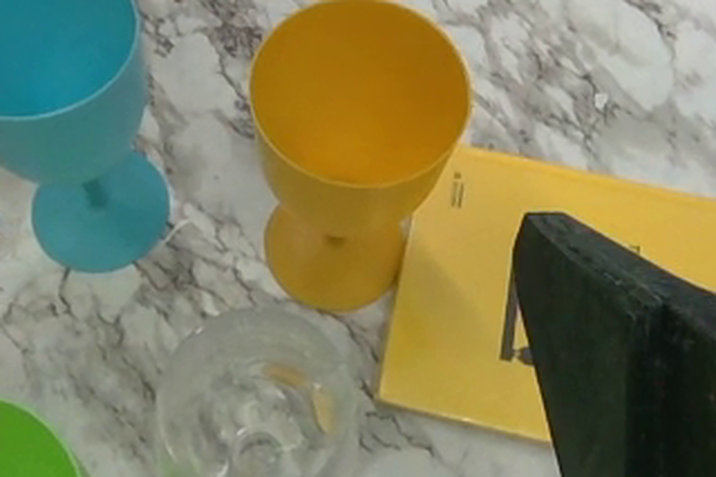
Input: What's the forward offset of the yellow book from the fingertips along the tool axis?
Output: 102 millimeters
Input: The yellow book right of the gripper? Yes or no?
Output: yes
